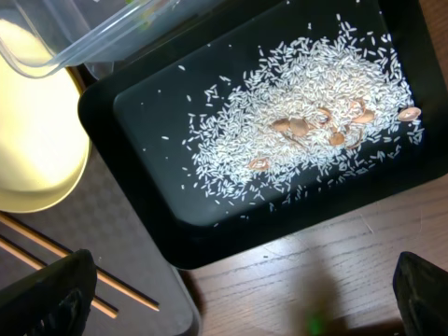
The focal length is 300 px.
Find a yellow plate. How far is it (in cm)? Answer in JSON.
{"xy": [18, 143], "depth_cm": 30.8}
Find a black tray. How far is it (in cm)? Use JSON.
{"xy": [130, 115], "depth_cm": 28.7}
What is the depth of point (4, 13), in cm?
18.6
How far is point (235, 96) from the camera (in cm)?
27.1
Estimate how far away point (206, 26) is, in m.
0.253
